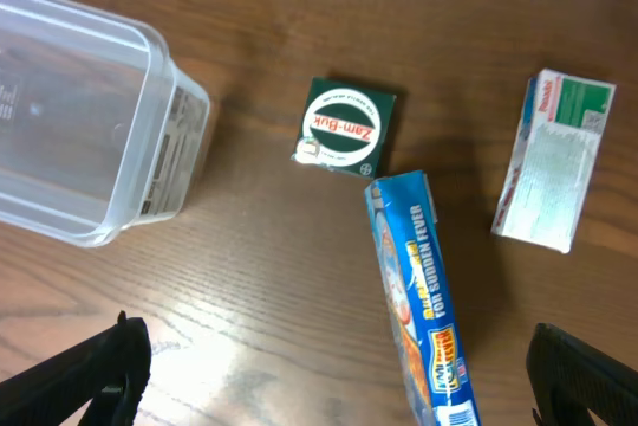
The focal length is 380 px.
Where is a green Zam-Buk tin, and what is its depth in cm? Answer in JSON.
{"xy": [344, 126], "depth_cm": 27.8}
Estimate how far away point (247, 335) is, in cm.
31.4
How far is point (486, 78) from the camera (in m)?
0.293
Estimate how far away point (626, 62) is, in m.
0.285
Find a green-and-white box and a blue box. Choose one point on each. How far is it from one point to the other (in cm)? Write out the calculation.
Green-and-white box: pixel (553, 160), depth ≈ 26.2 cm
Blue box: pixel (418, 295), depth ≈ 20.0 cm
Gap across the image ≈ 13.2 cm
Depth gap = 26.2 - 20.0 = 6.2 cm
Total distance = √(gap across the image² + depth gap²) = √(13.2² + 6.2²) = 14.6 cm
